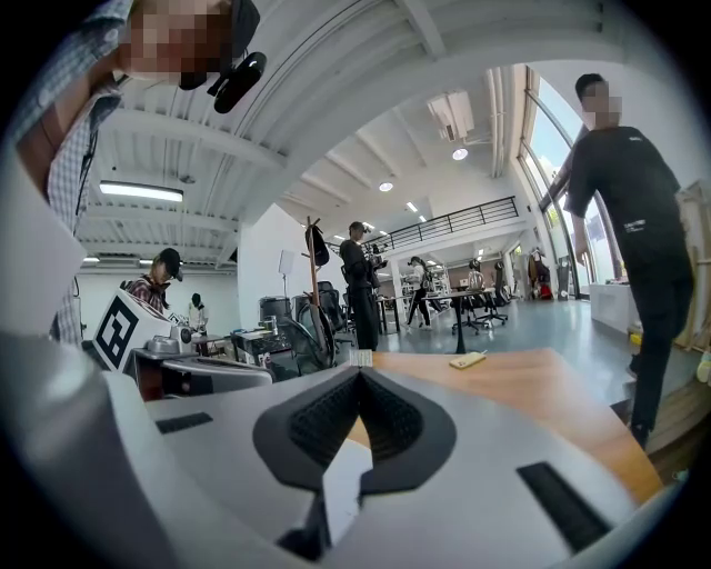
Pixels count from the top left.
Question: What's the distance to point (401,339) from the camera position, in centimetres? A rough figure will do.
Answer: 285

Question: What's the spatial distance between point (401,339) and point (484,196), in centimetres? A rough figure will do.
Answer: 528

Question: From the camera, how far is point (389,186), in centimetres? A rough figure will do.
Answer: 547

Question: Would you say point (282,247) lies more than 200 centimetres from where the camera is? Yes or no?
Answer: yes

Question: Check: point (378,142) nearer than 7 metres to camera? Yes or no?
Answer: yes

